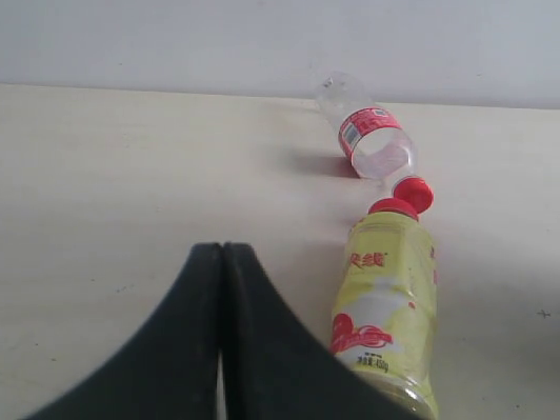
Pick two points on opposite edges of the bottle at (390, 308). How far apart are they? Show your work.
Real span: about 6.3 cm
Opposite edges: (333, 309), (435, 308)
Span in pixels = sqrt((435 - 333)^2 + (309 - 308)^2) = 102 px
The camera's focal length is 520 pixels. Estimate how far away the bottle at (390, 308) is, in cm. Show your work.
Depth = focal length * real span / span in pixels = 520 * 6.3 / 102 = 32.1 cm
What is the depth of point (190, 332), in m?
0.079
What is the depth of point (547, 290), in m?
0.425
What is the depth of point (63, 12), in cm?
62.3
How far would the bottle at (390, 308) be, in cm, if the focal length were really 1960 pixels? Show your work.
Depth = focal length * real span / span in pixels = 1960 * 6.3 / 102 = 121.1 cm
